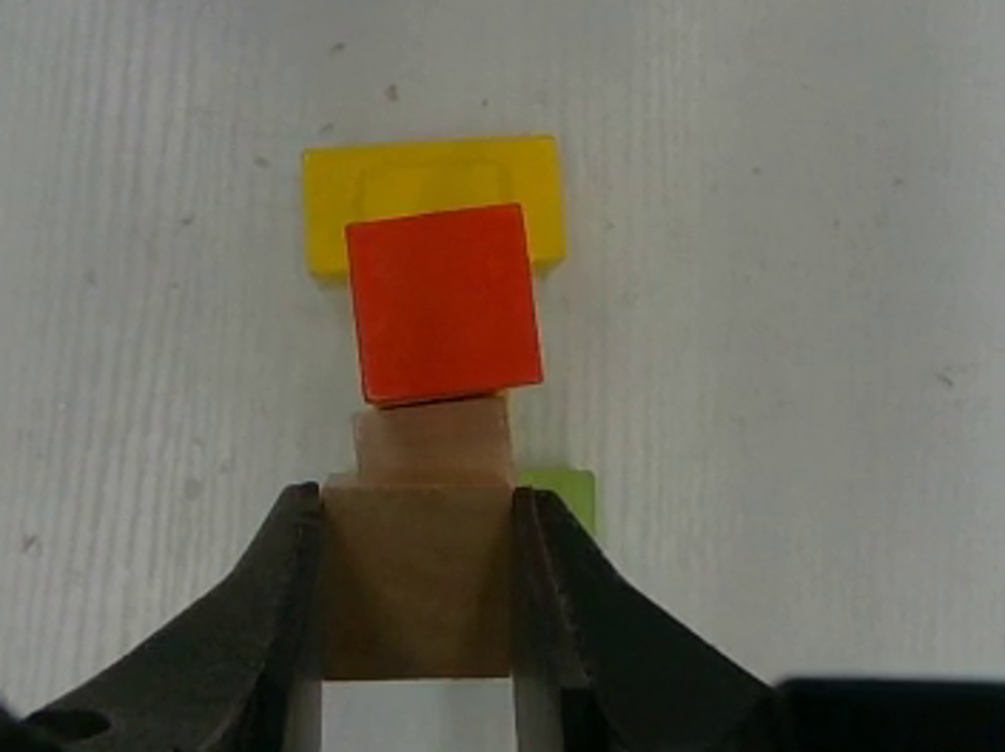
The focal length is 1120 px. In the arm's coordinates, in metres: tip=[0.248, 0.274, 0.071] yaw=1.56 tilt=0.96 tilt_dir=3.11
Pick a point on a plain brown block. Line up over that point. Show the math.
Plain brown block: at (431, 434)
Going straight down, the gripper lands at: (430, 488)
Offset right in the image ≈ 0.000 m
Offset up in the image ≈ 0.007 m
Image right, in the arm's axes = (cos(yaw), sin(yaw)) = (cos(1.56), sin(1.56)) = (0.011, 1.000)
Image up, in the arm's axes = (-sin(yaw), cos(yaw)) = (-1.000, 0.011)
Move = offset right × image right + offset up × image up = 0.000 × (0.011, 1.000) + 0.007 × (-1.000, 0.011) = (-0.007, 0.000) m
Target = tip + move = (0.248, 0.274) + (-0.007, 0.000) = (0.241, 0.274) m
Length of the move = √((-0.007)² + 0.000²) = 0.007 m
Lined up already (within 0.02 m)? 0.007 < 0.02, so yes
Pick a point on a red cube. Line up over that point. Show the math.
Red cube: at (442, 303)
Going straight down, the gripper lands at: (430, 488)
Offset right in the image ≈ 0.002 m
Offset up in the image ≈ 0.025 m
Image right, in the arm's axes = (cos(yaw), sin(yaw)) = (cos(1.56), sin(1.56)) = (0.011, 1.000)
Image up, in the arm's axes = (-sin(yaw), cos(yaw)) = (-1.000, 0.011)
Move = offset right × image right + offset up × image up = 0.002 × (0.011, 1.000) + 0.025 × (-1.000, 0.011) = (-0.025, 0.002) m
Target = tip + move = (0.248, 0.274) + (-0.025, 0.002) = (0.223, 0.276) m
Length of the move = √((-0.025)² + 0.002²) = 0.025 m
Lined up already (within 0.02 m)? 0.025 ≥ 0.02, so no
